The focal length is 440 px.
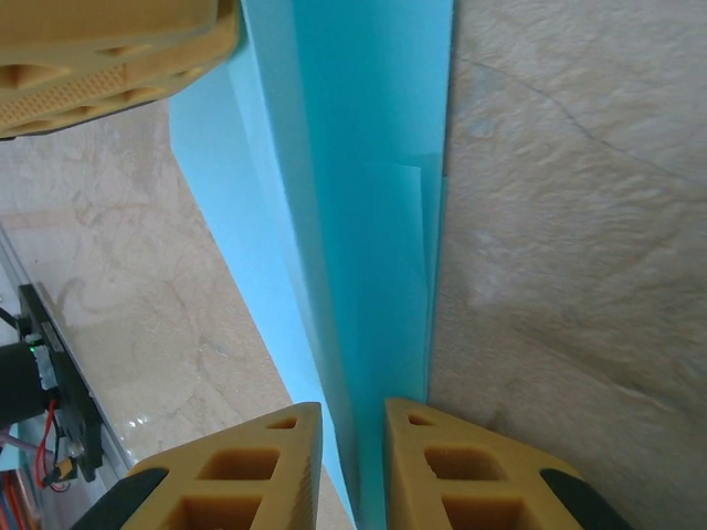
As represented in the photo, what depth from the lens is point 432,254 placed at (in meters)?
0.080

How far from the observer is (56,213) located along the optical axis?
0.956 feet

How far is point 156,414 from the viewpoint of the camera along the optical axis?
0.212 m

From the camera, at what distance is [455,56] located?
71 millimetres

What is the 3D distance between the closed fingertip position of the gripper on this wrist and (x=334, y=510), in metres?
0.043

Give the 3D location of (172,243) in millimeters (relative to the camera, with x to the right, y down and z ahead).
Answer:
(-67, -7, 164)

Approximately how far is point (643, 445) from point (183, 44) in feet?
0.288

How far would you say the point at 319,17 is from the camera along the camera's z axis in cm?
7.9

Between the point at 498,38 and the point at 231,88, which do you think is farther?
the point at 231,88

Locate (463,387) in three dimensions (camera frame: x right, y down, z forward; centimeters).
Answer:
(2.1, 2.3, 8.2)

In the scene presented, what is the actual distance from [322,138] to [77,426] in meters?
0.333

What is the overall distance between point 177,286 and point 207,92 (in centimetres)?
7.6

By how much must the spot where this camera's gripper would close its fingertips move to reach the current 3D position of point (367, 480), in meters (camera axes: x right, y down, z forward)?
(0.003, 0.015, 0.002)

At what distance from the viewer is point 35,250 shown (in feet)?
1.223

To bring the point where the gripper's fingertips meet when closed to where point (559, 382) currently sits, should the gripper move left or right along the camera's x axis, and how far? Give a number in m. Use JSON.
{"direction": "right", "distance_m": 0.032}

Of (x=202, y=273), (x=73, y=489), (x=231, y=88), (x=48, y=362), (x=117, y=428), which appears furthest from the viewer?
(x=73, y=489)

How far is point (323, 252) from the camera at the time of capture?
92 mm

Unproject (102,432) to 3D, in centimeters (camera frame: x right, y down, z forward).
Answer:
(-17.6, 12.0, 30.6)

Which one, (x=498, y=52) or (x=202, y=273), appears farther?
(x=202, y=273)

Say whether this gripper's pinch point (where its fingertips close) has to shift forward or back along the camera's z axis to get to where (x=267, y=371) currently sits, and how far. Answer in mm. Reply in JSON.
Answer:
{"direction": "forward", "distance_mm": 37}

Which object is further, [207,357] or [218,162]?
[207,357]

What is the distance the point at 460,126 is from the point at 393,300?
0.035 meters

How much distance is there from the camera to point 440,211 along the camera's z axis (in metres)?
0.078

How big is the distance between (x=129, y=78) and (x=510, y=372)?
80 millimetres

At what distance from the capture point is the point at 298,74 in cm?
8.3

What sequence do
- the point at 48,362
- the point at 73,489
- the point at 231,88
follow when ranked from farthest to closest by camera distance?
the point at 73,489, the point at 48,362, the point at 231,88
